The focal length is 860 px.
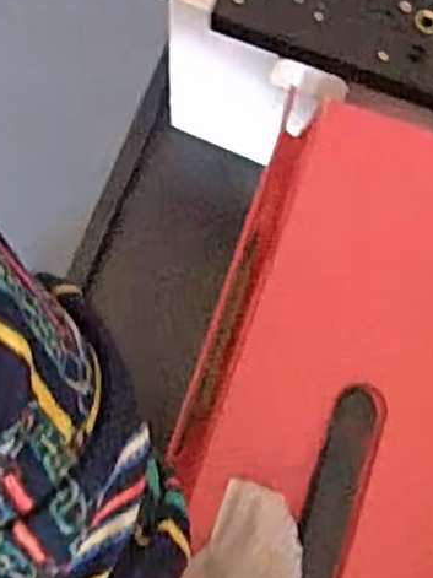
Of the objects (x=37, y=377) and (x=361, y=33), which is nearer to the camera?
(x=37, y=377)

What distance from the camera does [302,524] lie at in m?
0.444

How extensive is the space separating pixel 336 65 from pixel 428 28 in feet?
0.203

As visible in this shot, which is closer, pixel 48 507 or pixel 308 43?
pixel 48 507

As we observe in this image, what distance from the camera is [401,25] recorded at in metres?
0.514

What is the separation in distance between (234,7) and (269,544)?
1.015ft

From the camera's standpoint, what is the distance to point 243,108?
2.425 feet

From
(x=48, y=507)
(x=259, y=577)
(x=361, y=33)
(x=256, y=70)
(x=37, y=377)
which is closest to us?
(x=37, y=377)

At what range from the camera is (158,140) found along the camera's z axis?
0.761m

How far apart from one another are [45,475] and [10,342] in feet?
0.193

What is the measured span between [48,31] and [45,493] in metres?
1.227

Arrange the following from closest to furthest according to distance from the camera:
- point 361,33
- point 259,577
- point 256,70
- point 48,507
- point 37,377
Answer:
point 37,377 < point 48,507 < point 259,577 < point 361,33 < point 256,70

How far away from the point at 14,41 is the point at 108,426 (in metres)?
1.233

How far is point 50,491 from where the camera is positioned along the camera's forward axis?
0.290m

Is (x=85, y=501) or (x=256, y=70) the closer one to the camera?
(x=85, y=501)

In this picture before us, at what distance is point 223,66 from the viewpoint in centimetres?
72.6

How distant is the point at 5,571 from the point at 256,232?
0.839 ft

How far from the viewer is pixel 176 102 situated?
0.745 m

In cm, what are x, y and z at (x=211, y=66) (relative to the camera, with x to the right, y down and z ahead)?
(-0.5, -19.2, 72.7)

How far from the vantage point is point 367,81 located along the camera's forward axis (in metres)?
0.526

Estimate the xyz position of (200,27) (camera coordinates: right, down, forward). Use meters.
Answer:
(-0.014, -0.223, 0.715)

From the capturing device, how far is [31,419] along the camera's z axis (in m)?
0.268

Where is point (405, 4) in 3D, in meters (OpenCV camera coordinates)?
(0.118, -0.178, 0.516)
